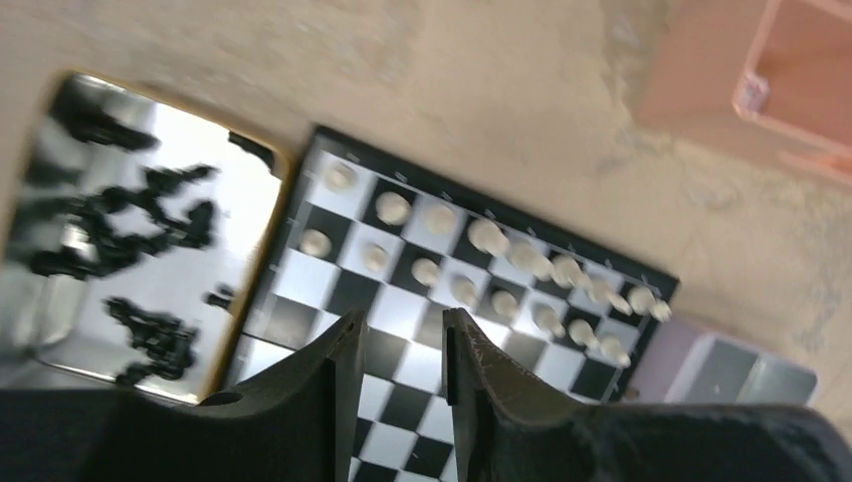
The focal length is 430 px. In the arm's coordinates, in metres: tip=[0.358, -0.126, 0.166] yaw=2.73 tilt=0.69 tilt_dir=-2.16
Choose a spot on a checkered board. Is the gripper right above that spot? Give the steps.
Checkered board: at (311, 288)
Going straight down, the gripper lands at: (389, 252)
Error right in the picture ≈ -0.049 m
Error up in the picture ≈ -0.023 m
Picture right, in the arm's axes = (cos(yaw), sin(yaw)) = (cos(2.73), sin(2.73)) = (-0.916, 0.400)
Picture up, in the arm's axes = (-sin(yaw), cos(yaw)) = (-0.400, -0.916)
Move = error right * picture right + error up * picture up = -0.049 * (-0.916, 0.400) + (-0.023) * (-0.400, -0.916) = (0.054, 0.001) m
Goal = tip + move = (0.358, -0.126) + (0.054, 0.001) = (0.412, -0.125) m
Length of the move = sqrt(0.054^2 + 0.001^2) = 0.054 m
Lined up (within 0.02 m)? 0.054 >= 0.02, so no
